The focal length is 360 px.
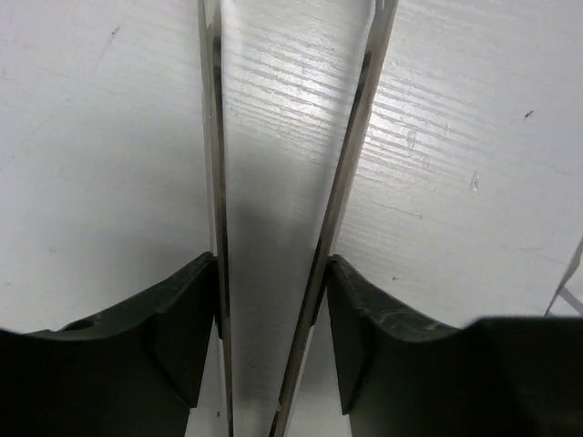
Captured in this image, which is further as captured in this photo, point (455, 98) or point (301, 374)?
point (301, 374)

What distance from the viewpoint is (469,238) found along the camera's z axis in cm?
15.0

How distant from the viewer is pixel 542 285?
0.508 ft

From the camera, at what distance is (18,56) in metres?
0.132

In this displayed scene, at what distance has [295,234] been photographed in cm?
14.8

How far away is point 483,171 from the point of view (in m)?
0.145

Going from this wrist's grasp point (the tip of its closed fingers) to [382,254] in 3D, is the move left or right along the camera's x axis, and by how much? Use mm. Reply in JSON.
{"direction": "right", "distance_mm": 46}

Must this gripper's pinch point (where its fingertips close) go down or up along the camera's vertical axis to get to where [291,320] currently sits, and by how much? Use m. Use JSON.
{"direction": "down", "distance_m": 0.026}

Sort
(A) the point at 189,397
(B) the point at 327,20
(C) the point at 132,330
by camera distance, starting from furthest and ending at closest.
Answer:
(B) the point at 327,20 > (A) the point at 189,397 > (C) the point at 132,330

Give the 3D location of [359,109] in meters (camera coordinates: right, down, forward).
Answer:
(0.029, -0.044, 0.139)

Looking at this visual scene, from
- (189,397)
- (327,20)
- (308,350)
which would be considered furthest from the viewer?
(308,350)

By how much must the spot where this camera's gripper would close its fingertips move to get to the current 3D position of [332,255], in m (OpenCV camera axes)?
(0.025, -0.003, 0.001)

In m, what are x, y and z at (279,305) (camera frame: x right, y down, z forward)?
(-0.002, 0.036, 0.154)

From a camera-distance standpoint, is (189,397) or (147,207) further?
(147,207)

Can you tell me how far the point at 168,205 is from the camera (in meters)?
0.144

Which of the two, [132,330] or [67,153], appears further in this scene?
[67,153]

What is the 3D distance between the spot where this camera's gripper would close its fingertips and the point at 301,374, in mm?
55

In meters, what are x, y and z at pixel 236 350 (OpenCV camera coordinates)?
(-0.021, 0.057, 0.158)

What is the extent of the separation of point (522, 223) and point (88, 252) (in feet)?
0.597

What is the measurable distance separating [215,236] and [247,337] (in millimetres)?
47

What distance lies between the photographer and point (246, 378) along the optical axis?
0.528 feet

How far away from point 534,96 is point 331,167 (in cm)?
8.4

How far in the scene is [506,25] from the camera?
0.439 ft

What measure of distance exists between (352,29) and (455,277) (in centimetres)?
10.9

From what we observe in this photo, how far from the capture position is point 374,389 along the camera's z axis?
66mm

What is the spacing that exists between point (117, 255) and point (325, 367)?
103 mm

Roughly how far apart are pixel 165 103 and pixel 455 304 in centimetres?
14.7
